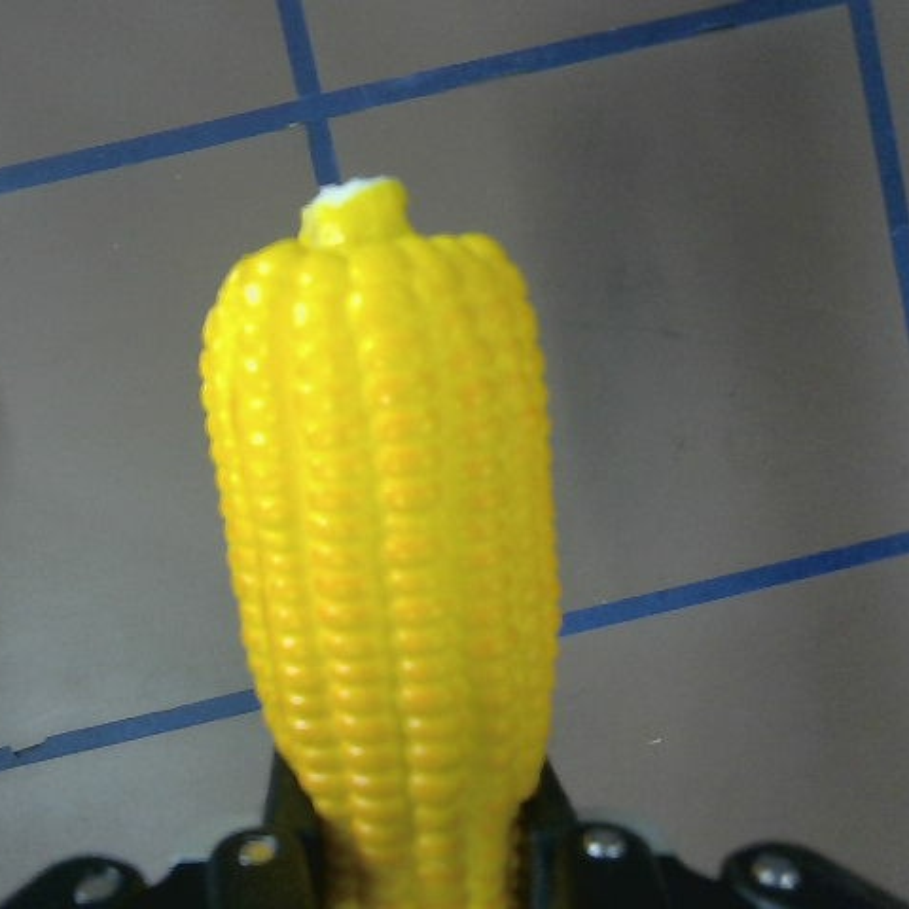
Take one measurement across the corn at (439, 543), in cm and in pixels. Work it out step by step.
Actual size ≈ 4.9 cm
Edge pixels: (230, 562), (553, 533)
Size in the image = sqrt((553 - 230)^2 + (562 - 533)^2) = 324 px
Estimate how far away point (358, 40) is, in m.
0.359
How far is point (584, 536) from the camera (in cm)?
38.4
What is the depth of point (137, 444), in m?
0.372
